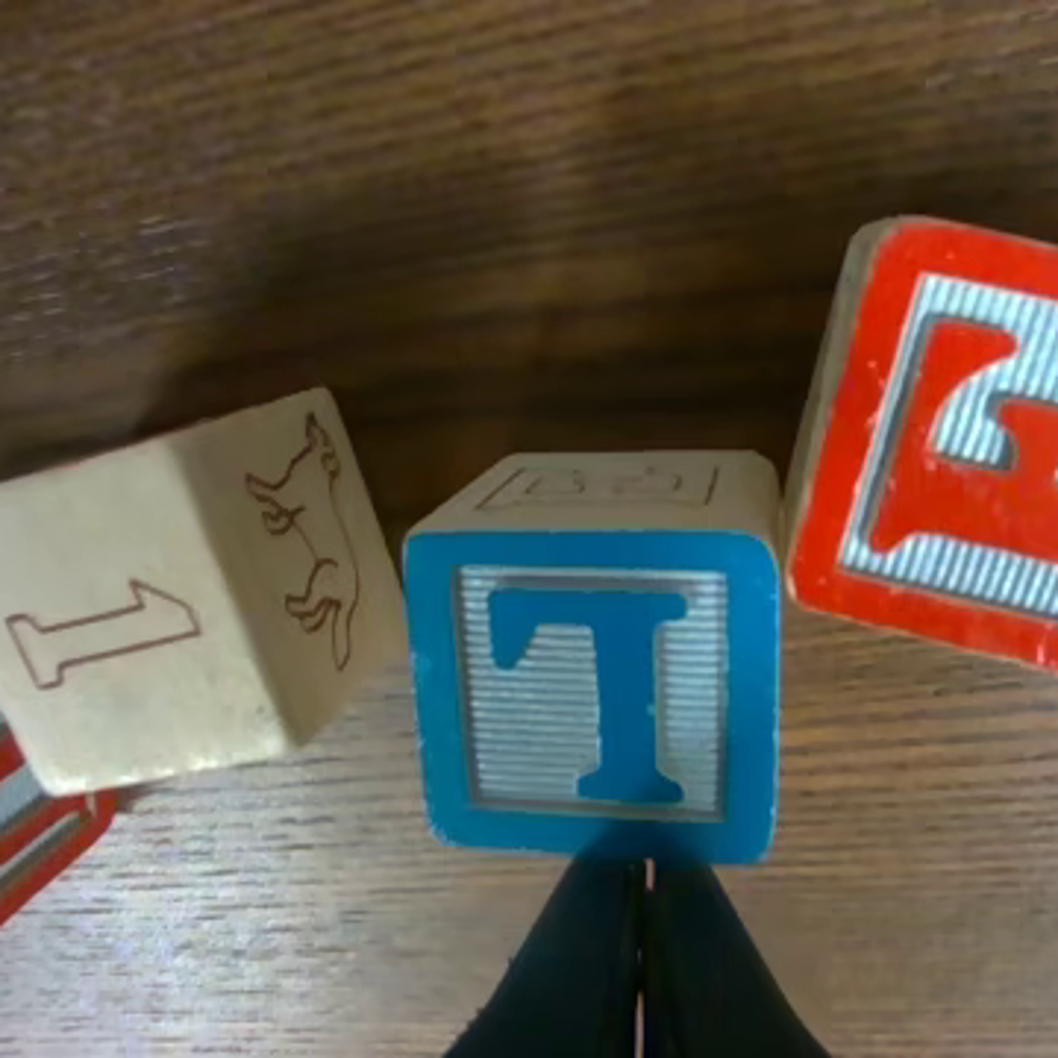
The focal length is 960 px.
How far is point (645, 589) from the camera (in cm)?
7.6
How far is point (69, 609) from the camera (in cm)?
8.5
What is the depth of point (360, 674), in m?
0.10
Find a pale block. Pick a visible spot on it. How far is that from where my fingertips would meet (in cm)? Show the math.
Where the fingertips would meet: pixel (633, 875), depth ~ 9.5 cm
Pale block: pixel (163, 574), depth ~ 8.3 cm
Forward = object depth - fingertip depth = 8.3 - 9.5 = -1.2 cm
Right of the fingertips ~ -4.1 cm
Down from the fingertips ~ -3.1 cm
Straight-line distance = sqrt(forward**2 + right**2 + down**2) = sqrt((-1.2)**2 + (-4.1)**2 + (-3.1)**2) = 5.3 cm
